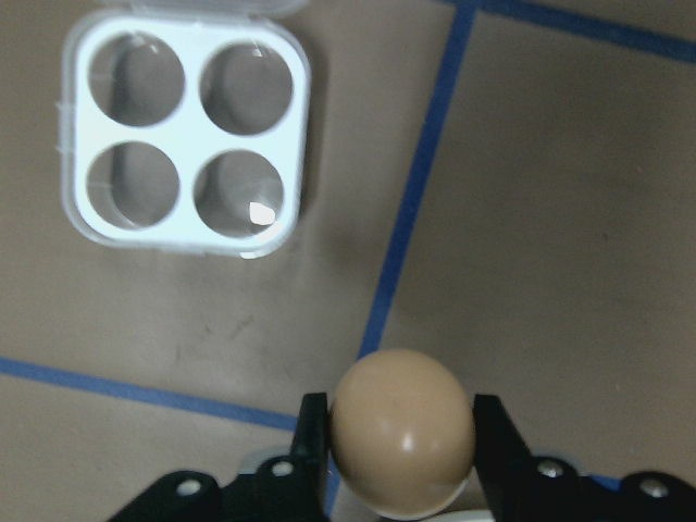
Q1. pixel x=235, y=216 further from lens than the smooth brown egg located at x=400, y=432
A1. Yes.

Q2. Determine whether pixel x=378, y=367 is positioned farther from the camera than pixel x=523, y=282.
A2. No.

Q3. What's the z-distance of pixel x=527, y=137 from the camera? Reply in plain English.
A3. 0.245 m from the camera.

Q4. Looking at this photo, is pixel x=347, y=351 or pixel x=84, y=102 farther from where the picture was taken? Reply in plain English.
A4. I'd go with pixel x=347, y=351.

